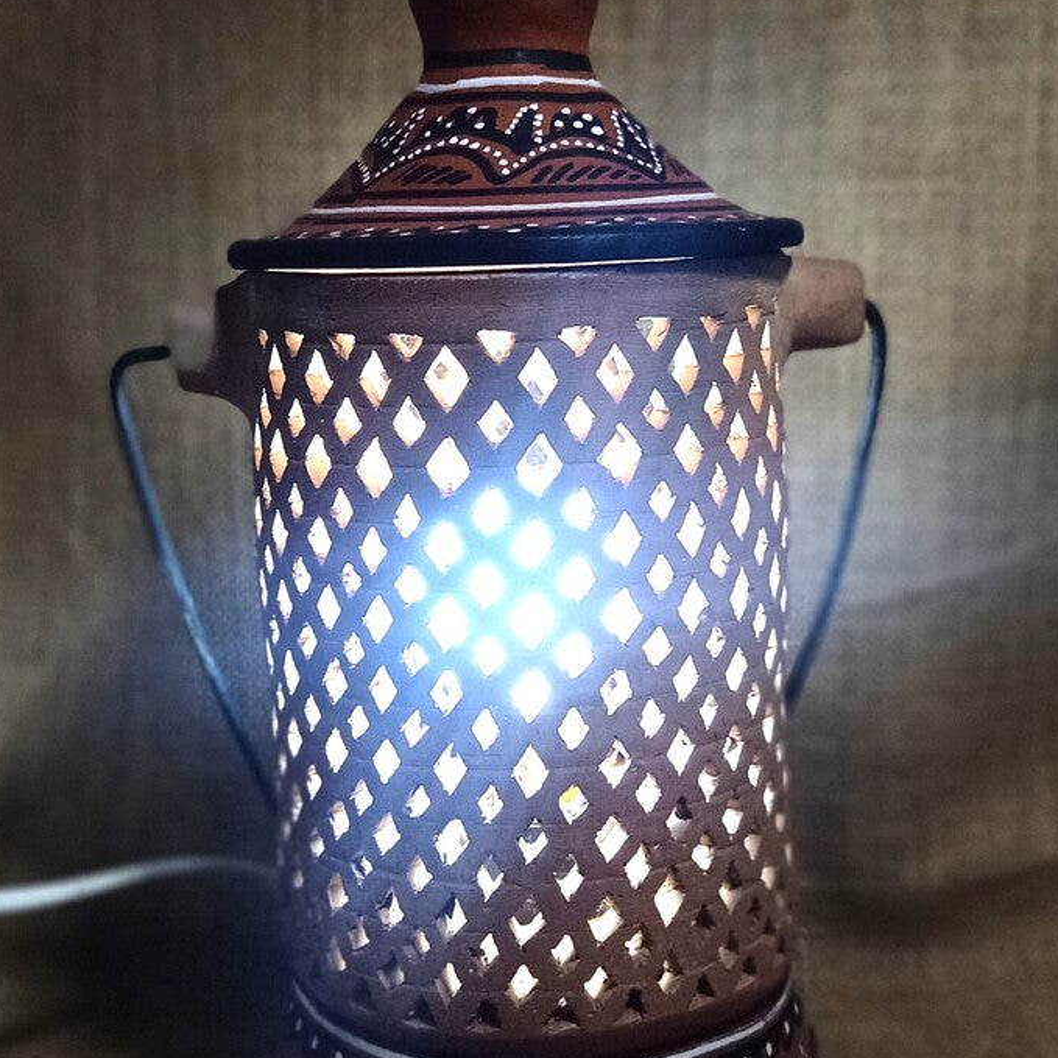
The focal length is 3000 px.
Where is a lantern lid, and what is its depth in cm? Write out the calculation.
Location: (513, 141)
Endpoints: (239, 242), (800, 228)
Span in the image = sqrt((800 - 239)**2 + (242 - 228)**2) = 561 px
Physical span ~ 10.9 cm
Distance = focal length * physical span / span in the image = 3000 * 10.9 / 561 = 58.3 cm
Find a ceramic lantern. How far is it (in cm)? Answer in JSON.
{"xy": [530, 733], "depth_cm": 58.4}
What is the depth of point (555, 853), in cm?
58.8
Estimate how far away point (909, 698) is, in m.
0.82
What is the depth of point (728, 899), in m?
0.61
